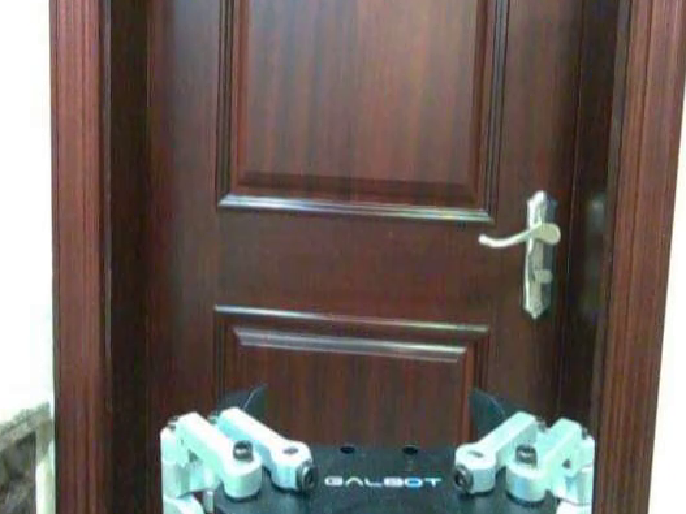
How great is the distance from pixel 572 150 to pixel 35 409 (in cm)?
78.8

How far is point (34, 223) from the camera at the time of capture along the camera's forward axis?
1.940 feet

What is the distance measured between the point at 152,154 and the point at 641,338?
708mm

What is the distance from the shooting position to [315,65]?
644 millimetres

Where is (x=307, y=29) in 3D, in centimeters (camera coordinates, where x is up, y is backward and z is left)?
(26.0, -64.3, 5.2)

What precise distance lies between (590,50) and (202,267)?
2.032 ft

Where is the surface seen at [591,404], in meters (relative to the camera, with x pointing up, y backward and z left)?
(-0.145, -0.549, -0.328)

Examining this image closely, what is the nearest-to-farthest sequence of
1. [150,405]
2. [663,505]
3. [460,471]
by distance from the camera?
[460,471] < [663,505] < [150,405]

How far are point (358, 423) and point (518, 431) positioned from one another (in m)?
0.545

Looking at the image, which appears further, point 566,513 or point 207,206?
point 207,206

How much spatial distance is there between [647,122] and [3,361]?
2.869 ft

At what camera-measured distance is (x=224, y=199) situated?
0.662 meters

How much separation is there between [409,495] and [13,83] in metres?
0.698

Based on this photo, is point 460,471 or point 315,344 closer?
point 460,471

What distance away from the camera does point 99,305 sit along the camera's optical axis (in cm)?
57.5

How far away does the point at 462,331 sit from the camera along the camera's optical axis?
64.2cm

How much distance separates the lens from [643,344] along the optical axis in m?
0.515

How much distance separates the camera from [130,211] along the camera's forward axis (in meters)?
0.621

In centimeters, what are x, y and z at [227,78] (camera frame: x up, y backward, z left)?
(20.7, -65.3, 17.8)

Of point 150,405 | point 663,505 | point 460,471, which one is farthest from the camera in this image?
point 150,405

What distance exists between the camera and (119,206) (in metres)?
0.596

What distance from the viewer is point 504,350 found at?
0.637m
